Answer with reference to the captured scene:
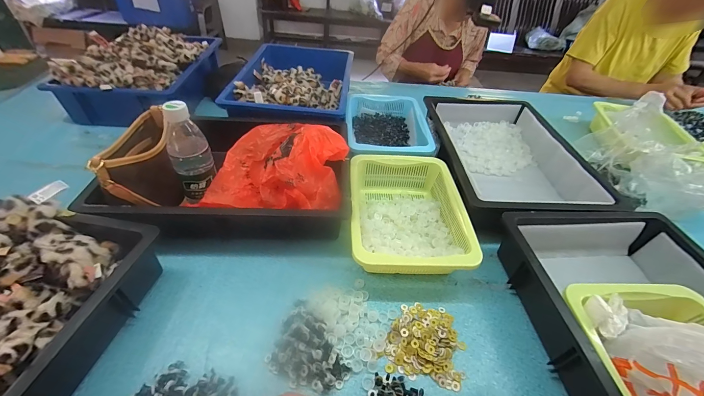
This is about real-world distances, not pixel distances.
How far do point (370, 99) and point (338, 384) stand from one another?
0.752 meters

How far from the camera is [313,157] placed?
1.837 ft

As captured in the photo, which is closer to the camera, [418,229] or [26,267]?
[26,267]

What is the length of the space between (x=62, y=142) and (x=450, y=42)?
1.386m

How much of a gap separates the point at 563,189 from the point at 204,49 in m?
1.129

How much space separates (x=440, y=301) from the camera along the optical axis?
487 millimetres

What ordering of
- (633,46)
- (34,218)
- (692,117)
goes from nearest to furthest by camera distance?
(34,218), (692,117), (633,46)

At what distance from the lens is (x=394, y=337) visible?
43.2 cm

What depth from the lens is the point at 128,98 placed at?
754mm

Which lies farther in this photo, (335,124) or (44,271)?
(335,124)

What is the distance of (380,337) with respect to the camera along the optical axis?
42.9 cm

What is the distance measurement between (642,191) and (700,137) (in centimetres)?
60.0

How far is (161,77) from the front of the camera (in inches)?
33.56

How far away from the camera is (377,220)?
57.9 cm

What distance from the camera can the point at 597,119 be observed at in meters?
0.950

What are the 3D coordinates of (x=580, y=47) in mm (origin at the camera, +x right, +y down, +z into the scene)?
(972, -642, 1260)

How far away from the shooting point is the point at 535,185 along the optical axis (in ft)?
2.374

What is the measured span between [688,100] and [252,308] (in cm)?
161.6

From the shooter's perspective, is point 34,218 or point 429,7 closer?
point 34,218

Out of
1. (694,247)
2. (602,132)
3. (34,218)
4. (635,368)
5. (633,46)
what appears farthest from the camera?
(633,46)

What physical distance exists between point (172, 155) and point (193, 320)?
0.845ft

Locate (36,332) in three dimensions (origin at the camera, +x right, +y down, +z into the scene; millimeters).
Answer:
(-351, 149, 329)

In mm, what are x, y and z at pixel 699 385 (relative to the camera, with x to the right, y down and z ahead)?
(349, 188, 297)
